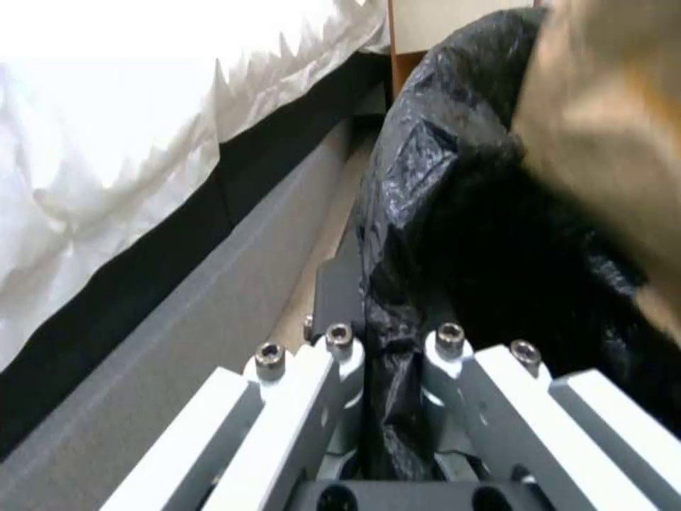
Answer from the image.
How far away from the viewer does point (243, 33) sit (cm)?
52.5 cm

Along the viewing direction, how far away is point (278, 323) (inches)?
28.4 in

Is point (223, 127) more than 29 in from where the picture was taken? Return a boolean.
False

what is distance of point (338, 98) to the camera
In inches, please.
36.4 in

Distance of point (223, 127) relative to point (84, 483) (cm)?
39.0 cm

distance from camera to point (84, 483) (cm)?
40.6 cm

